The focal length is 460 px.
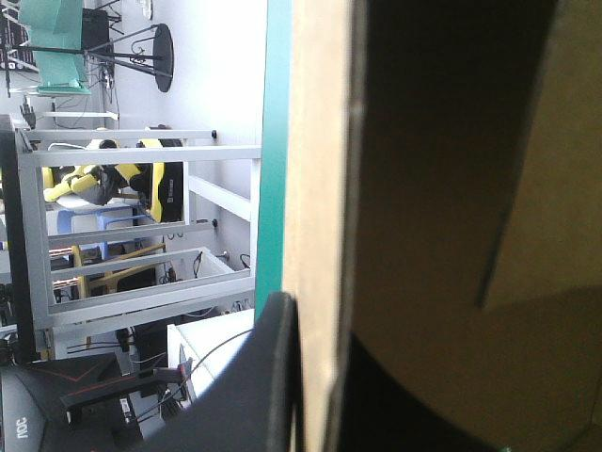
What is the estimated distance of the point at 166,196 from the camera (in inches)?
141.12

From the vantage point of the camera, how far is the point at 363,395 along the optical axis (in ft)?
0.237

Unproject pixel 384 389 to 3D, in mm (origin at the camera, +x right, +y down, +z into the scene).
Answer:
(14, 30, 74)

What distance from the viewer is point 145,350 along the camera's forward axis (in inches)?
112.52

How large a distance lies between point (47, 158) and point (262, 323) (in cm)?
184.5

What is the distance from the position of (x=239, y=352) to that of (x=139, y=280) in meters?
4.131

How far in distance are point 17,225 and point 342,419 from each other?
5.789 feet

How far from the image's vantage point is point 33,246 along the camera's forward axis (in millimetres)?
1645

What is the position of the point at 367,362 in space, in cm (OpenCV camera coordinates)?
(1.3, 2.8, 8.3)

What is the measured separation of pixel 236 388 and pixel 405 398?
2.6 centimetres

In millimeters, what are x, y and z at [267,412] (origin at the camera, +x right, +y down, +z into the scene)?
(-4, 30, 67)

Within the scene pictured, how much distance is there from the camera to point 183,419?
0.066m

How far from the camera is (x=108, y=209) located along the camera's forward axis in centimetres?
410.8

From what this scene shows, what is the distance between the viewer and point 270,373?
3.11 inches

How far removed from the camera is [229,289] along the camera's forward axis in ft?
8.287

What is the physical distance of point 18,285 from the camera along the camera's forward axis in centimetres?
157.9
